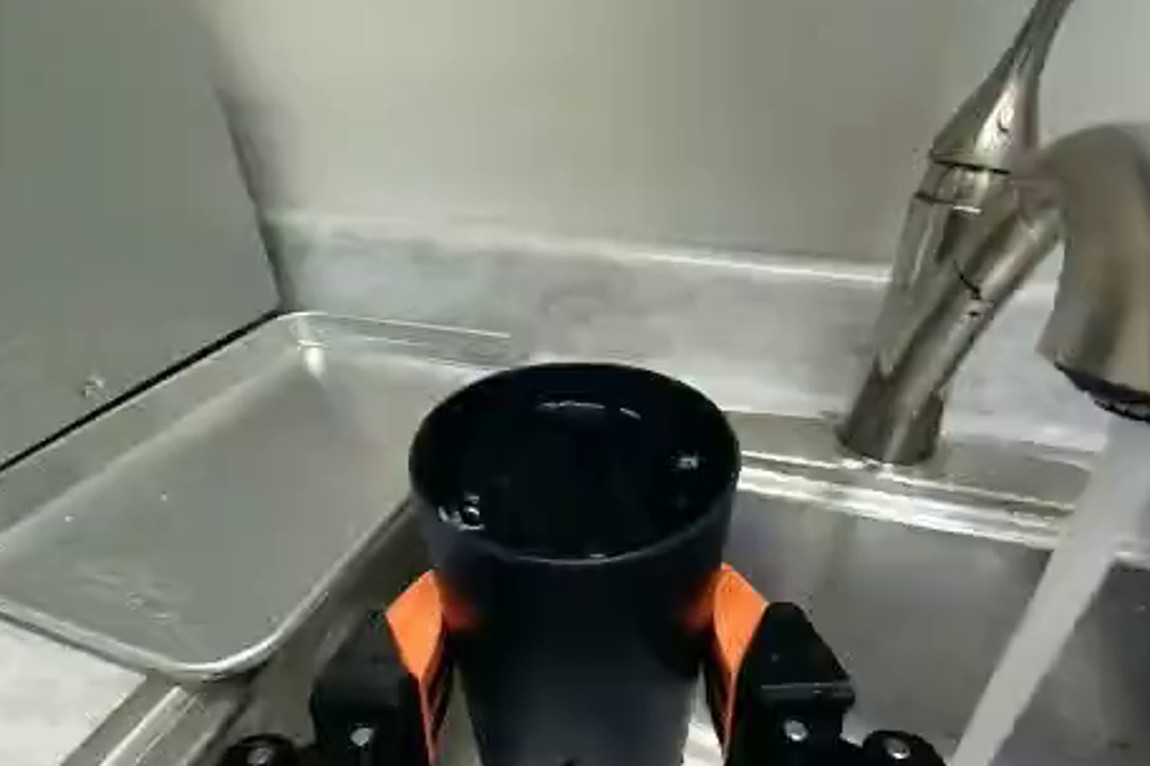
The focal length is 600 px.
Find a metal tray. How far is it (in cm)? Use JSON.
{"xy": [165, 537], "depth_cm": 33.6}
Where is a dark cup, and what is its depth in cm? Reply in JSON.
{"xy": [576, 482], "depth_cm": 17.7}
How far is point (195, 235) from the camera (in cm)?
43.0
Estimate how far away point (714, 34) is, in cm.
37.2
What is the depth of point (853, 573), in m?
0.38
